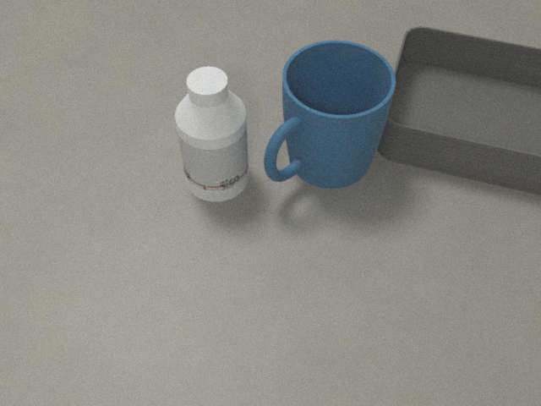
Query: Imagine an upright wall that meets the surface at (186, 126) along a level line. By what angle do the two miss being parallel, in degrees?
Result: 33 deg
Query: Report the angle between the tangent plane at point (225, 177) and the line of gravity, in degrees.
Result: 0 deg
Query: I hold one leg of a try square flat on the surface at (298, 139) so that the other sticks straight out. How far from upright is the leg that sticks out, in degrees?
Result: 86 deg
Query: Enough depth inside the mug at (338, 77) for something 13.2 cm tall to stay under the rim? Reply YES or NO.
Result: NO
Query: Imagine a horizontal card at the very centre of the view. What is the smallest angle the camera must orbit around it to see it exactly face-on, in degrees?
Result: 37 deg
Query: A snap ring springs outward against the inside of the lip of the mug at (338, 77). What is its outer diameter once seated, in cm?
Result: 8.2 cm
